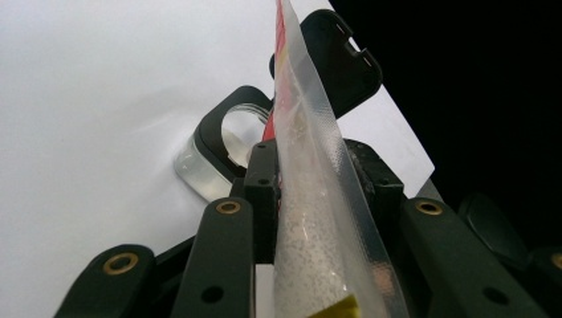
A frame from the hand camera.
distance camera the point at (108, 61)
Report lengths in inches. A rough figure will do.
10 in.
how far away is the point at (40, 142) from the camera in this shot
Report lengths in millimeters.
215 mm.
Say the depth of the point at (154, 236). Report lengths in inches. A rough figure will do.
9 in.
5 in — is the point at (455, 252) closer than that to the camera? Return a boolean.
True
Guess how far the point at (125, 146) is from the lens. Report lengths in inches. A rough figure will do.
10 in.
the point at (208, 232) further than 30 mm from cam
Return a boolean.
True
